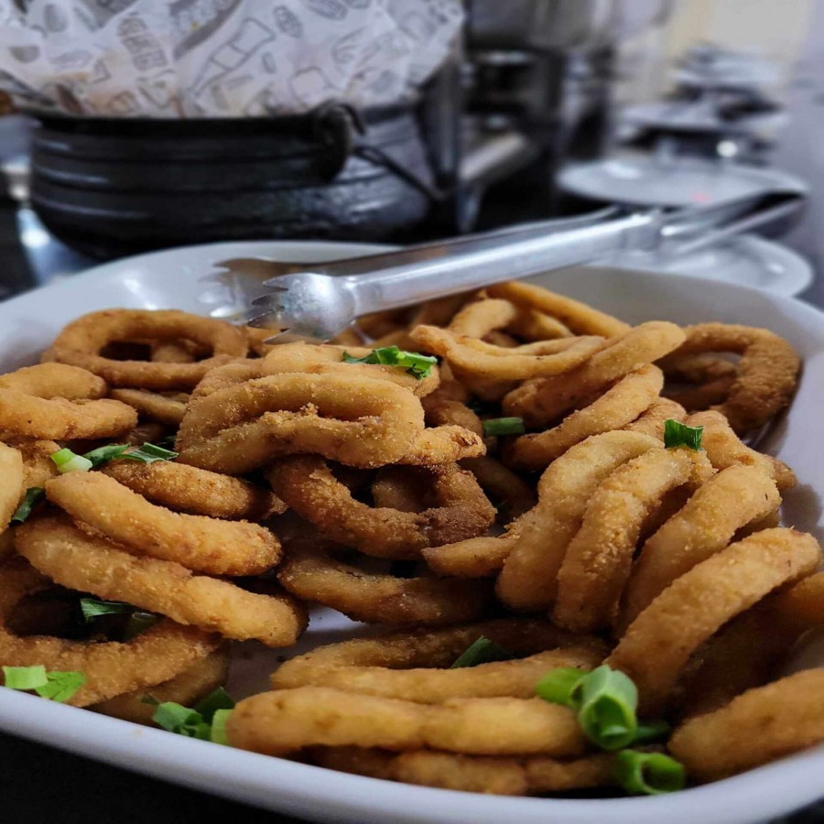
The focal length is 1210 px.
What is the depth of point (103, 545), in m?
0.32
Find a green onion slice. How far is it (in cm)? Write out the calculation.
Position in the image: (397, 360)
Endpoints: (343, 352), (434, 364)
Apparent size = √((434 − 343)² + (364 − 352)²) = 92 px
Actual size ≈ 2.8 cm
Distance from the camera = focal length × actual size ÷ apparent size = 1210 × 2.8 ÷ 92 = 36.8 cm
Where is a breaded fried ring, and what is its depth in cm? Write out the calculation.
Position in the image: (399, 722)
Endpoints: (229, 717), (580, 733)
Apparent size = √((580 − 229)² + (733 − 717)²) = 351 px
Actual size ≈ 8.2 cm
Distance from the camera = focal length × actual size ÷ apparent size = 1210 × 8.2 ÷ 351 = 28.3 cm
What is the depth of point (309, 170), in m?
0.48
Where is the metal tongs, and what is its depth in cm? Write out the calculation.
Position in the image: (487, 259)
Endpoints: (254, 305), (803, 200)
Apparent size = √((803 − 254)² + (305 − 200)²) = 559 px
Actual size ≈ 19.6 cm
Distance from the camera = focal length × actual size ÷ apparent size = 1210 × 19.6 ÷ 559 = 42.4 cm
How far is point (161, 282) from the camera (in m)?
0.45
